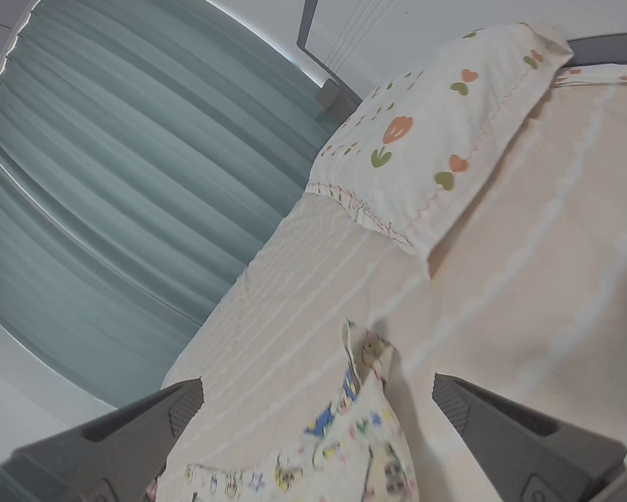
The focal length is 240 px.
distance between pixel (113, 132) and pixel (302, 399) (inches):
64.9
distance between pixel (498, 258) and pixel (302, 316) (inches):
12.3
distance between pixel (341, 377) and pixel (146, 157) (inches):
59.5
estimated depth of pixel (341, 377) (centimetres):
25.5
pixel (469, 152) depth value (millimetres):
234
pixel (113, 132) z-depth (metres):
1.086
